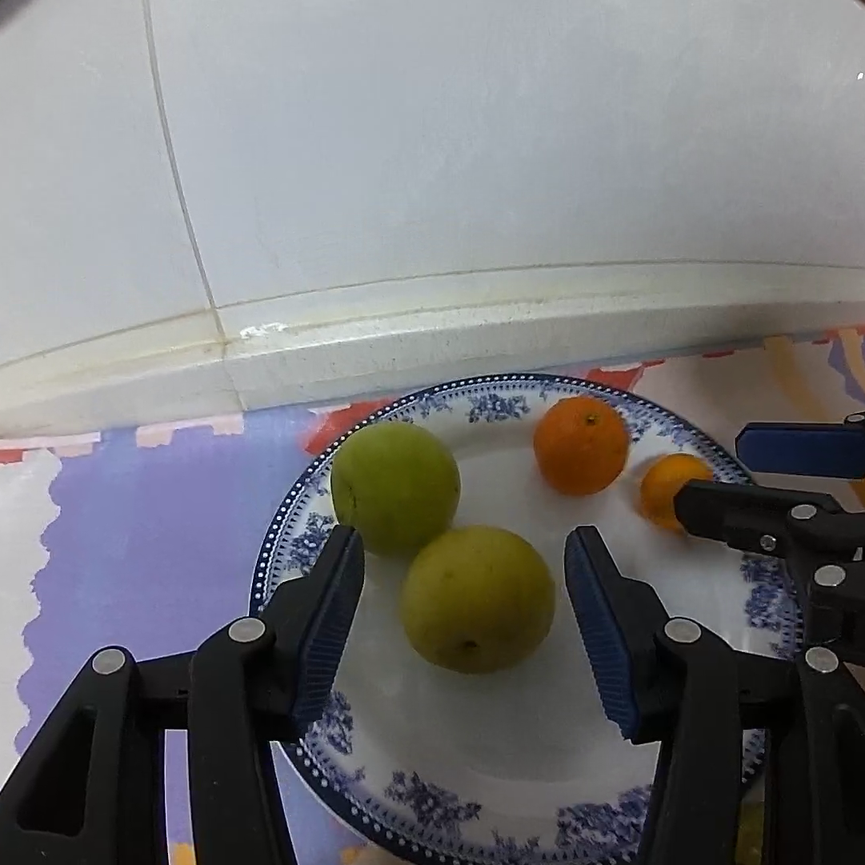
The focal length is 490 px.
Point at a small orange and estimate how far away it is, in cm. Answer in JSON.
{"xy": [582, 437], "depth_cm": 19.2}
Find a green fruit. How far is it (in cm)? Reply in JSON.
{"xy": [476, 607], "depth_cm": 13.1}
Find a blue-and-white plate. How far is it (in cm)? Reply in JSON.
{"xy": [502, 777], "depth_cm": 12.7}
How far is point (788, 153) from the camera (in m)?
0.197
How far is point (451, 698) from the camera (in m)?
0.148
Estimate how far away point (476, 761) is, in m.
0.131
